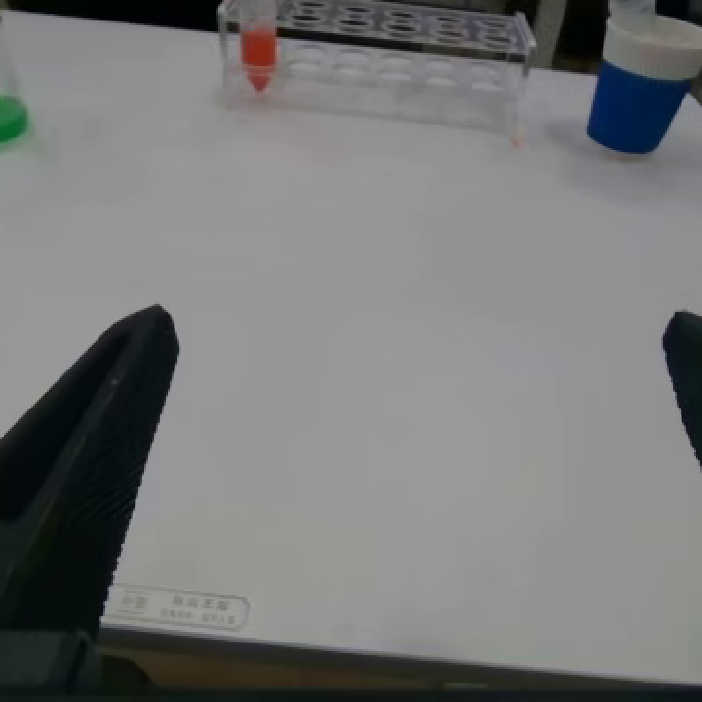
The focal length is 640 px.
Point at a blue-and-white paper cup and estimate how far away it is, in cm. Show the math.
Location: (654, 59)
Edge pixels: (600, 75), (686, 93)
Span in pixels = √((686 − 600)² + (93 − 75)²) = 88 px
Actual span ≈ 6.3 cm
Depth = focal length × actual span / span in pixels = 640 × 6.3 / 88 = 45.8 cm
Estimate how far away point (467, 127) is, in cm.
52.0
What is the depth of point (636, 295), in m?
0.373
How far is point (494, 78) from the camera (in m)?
0.576
